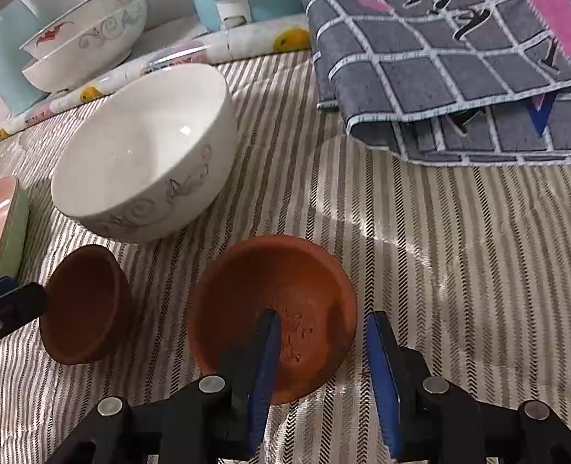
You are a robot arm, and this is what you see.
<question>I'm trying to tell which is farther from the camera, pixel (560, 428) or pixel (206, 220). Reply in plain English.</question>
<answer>The farther one is pixel (206, 220).</answer>
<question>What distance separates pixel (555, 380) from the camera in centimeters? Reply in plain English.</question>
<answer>Maybe 10.8 cm.</answer>
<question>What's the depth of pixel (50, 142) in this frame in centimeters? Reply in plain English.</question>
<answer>It's about 32.9 cm away.</answer>
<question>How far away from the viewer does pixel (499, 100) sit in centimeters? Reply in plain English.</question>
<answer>Estimated at 15.5 cm.</answer>
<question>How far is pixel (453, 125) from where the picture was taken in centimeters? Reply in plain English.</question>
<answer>Estimated at 17.3 cm.</answer>
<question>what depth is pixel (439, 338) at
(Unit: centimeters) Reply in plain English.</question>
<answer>I'd estimate 13.6 cm.</answer>
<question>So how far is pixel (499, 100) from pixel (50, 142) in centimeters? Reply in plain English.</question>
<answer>44.3 cm or so.</answer>
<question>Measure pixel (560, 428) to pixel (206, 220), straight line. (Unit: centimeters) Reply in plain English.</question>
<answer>They're about 19.5 cm apart.</answer>
